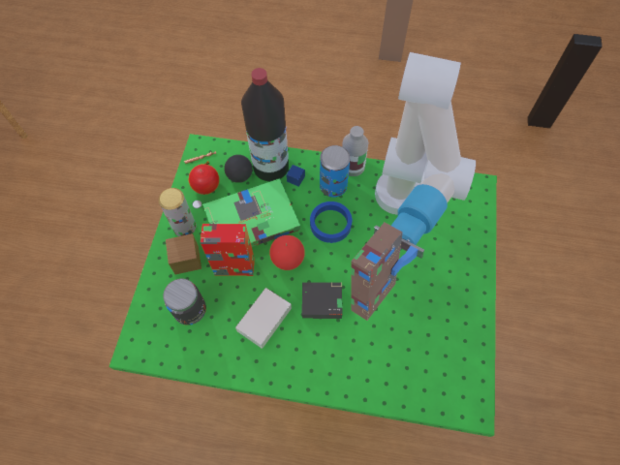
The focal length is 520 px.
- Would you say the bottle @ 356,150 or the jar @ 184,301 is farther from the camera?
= bottle
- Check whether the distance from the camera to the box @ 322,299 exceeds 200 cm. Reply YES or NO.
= NO
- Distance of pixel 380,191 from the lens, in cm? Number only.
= 119
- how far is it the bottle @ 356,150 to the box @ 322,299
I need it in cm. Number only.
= 35
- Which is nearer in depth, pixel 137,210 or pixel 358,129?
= pixel 358,129
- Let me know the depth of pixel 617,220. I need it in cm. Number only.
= 203
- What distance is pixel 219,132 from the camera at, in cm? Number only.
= 225
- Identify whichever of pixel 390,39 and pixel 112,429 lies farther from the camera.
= pixel 390,39
